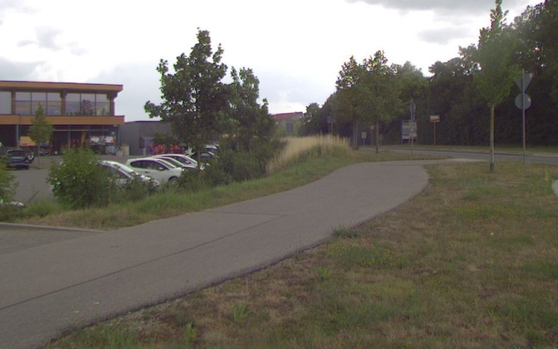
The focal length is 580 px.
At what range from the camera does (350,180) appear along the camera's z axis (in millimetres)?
15041

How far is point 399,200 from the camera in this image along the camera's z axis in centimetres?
1076

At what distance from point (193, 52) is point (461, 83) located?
4947 centimetres

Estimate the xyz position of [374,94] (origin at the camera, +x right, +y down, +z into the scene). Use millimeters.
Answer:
(5827, -4710, 34947)

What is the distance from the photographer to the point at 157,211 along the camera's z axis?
9.92 m

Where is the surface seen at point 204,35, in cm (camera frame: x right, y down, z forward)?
(-272, -484, 2067)

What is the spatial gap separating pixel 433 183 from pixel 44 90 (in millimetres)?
62739

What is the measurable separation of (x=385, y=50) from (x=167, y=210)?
89.6 feet

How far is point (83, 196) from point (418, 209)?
7386mm

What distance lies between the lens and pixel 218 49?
2020 centimetres

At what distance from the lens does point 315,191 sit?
12.6m

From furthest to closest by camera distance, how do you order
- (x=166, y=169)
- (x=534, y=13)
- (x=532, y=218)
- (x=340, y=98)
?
(x=534, y=13), (x=340, y=98), (x=166, y=169), (x=532, y=218)

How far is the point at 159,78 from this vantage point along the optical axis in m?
21.3

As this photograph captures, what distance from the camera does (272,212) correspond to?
31.3ft

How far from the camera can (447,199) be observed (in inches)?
411

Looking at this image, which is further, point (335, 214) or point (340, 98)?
point (340, 98)

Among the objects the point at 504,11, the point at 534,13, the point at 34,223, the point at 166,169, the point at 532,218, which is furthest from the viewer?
the point at 534,13

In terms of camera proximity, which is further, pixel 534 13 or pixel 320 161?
pixel 534 13

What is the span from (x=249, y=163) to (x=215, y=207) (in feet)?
45.5

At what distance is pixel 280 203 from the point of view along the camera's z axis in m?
10.8

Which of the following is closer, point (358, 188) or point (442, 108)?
point (358, 188)

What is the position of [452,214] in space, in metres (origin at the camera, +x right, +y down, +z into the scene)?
(2.69, 0.58, 9.01)

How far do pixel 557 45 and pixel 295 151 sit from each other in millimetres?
28961
